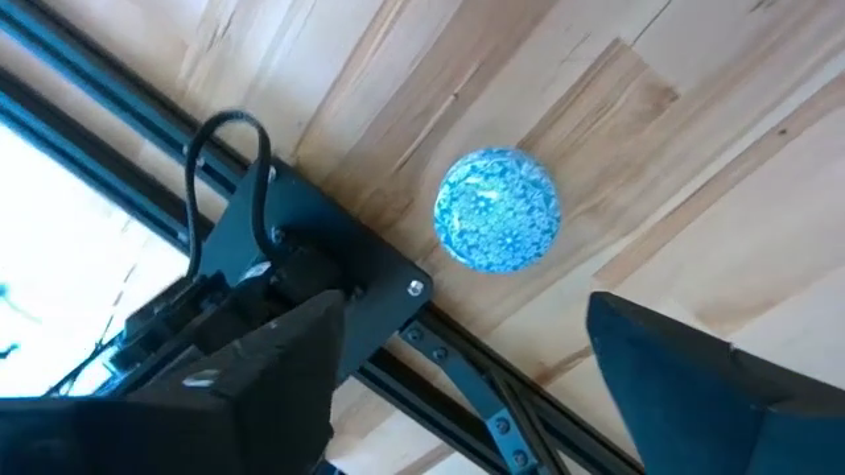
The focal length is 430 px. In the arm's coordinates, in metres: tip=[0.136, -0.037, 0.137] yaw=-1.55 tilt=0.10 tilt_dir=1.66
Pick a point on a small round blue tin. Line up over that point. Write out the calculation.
Small round blue tin: at (497, 210)
Going straight down, the gripper lands at: (469, 202)
Gap right in the picture ≈ 0.014 m
Gap up in the picture ≈ -0.003 m
Picture right, in the arm's axes = (cos(yaw), sin(yaw)) = (cos(-1.55), sin(-1.55)) = (0.021, -1.000)
Picture up, in the arm's axes = (-sin(yaw), cos(yaw)) = (1.000, 0.021)
Move = gap right * picture right + gap up * picture up = 0.014 * (0.021, -1.000) + (-0.003) * (1.000, 0.021) = (-0.003, -0.014) m
Goal = tip + move = (0.136, -0.037) + (-0.003, -0.014) = (0.133, -0.051) m
Length of the move = sqrt((-0.003)^2 + (-0.014)^2) = 0.014 m
Lined up already (within 0.02 m)? 0.014 < 0.02, so yes
